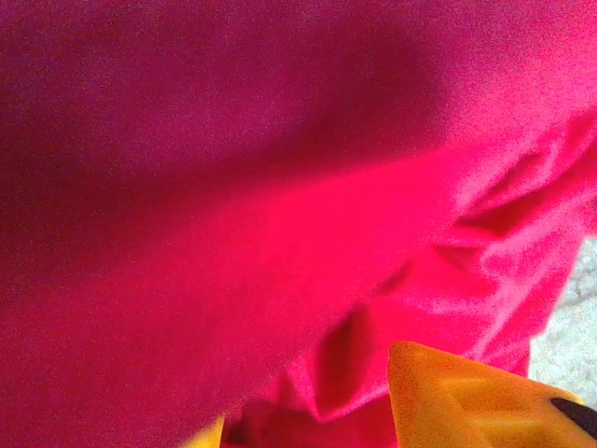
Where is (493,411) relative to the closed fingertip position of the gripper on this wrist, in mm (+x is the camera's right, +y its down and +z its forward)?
(30, -4, -33)

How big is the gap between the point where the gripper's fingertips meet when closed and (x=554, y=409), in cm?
5.2

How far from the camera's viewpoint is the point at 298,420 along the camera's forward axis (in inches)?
6.24

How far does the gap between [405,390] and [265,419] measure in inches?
3.87

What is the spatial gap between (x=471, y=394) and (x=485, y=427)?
0.015m

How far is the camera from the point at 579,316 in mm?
233

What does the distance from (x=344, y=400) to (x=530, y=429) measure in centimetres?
10.5

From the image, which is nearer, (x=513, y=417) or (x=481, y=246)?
(x=513, y=417)

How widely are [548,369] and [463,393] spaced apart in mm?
202

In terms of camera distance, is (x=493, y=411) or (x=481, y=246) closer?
(x=493, y=411)

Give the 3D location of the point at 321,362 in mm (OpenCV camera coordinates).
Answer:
(8, 59, 157)

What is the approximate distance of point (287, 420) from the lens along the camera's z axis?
15.9cm

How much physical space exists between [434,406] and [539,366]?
0.672ft

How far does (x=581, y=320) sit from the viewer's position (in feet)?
0.768

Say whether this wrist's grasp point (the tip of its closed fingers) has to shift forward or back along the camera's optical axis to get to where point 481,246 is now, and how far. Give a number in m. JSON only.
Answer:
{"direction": "forward", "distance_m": 0.080}

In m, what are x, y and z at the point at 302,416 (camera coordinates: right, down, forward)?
(0.000, 0.084, 0.159)

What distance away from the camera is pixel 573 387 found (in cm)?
23.1

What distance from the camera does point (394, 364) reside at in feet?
0.290

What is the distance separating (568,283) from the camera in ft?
0.753

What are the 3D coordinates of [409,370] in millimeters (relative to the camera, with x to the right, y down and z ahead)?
(22, 31, 77)

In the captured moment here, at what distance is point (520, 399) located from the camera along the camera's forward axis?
0.063 m

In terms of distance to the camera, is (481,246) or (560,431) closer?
(560,431)

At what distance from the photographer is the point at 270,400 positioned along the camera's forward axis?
156 mm
